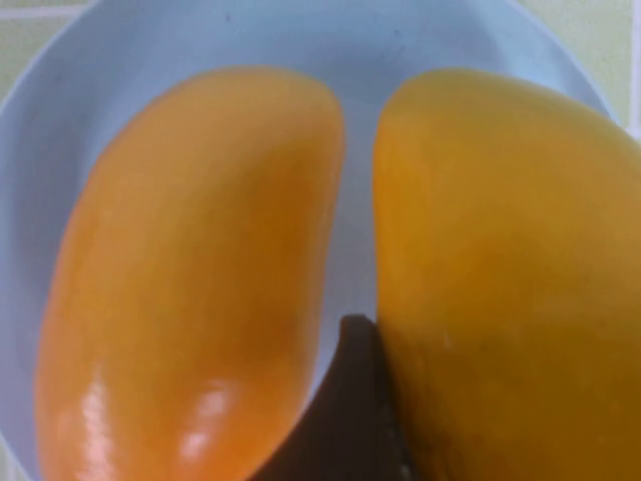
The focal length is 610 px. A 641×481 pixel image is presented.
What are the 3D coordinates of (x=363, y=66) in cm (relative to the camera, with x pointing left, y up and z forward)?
(-1.3, 5.6, 18.4)

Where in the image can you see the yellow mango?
(511, 280)

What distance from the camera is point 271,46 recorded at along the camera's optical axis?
7.17 inches

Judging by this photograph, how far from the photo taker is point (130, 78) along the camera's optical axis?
184mm

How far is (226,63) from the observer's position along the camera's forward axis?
18.2cm

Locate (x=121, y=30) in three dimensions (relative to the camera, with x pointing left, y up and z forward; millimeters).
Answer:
(58, 66, 180)

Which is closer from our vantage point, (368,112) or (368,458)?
(368,458)

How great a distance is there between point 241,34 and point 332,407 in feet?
0.440

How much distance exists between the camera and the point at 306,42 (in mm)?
182

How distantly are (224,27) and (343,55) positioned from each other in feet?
0.117

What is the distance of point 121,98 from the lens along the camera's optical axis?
0.185 m

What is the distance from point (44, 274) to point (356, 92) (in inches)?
4.40

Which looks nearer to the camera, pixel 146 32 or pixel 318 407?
pixel 318 407

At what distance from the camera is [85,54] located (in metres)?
0.181

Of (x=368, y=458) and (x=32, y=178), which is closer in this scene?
(x=368, y=458)

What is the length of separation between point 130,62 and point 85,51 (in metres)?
0.013

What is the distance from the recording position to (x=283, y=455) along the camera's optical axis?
6.5cm

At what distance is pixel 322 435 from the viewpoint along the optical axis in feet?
0.232
